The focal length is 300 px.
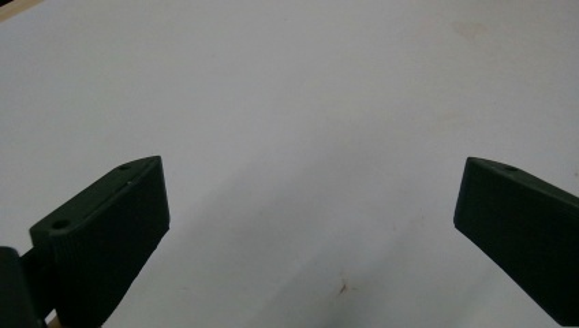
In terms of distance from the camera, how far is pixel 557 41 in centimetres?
19.7

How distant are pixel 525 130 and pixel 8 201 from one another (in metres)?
0.31

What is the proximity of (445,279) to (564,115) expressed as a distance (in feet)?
0.40

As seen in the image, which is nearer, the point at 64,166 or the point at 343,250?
the point at 343,250

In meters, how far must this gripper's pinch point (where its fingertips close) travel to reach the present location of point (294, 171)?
0.06

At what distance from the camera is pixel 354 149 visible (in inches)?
6.83

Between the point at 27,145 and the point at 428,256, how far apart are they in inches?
10.43

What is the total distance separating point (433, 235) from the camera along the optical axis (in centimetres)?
14.4

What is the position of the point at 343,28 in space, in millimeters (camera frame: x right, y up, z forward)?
(42, 106, 229)

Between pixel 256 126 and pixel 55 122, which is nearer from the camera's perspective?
pixel 256 126

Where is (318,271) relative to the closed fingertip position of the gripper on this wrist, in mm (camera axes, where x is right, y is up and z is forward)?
(4, -44, 28)

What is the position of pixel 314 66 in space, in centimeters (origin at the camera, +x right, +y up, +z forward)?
(1.8, 7.0, 21.2)

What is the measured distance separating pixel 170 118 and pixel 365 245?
0.15 metres

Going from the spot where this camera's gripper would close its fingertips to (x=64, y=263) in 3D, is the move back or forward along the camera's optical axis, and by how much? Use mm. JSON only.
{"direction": "back", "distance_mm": 56}

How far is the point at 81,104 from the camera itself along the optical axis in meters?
0.22

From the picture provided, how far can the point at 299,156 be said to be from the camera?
0.576ft

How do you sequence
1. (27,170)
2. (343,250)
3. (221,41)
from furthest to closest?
1. (221,41)
2. (27,170)
3. (343,250)

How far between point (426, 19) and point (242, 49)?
14.3 centimetres

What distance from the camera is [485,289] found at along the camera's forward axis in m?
0.13

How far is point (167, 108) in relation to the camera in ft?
0.68

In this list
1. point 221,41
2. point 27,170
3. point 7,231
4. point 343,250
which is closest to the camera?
point 343,250

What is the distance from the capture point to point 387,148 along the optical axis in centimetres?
17.1

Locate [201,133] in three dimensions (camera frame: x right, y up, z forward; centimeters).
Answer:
(-5.7, 2.0, 19.3)

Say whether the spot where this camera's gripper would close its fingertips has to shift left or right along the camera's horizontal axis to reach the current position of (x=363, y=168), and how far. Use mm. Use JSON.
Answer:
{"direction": "right", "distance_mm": 32}

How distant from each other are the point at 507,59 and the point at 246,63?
0.18 meters

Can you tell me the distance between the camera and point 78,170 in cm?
19.0
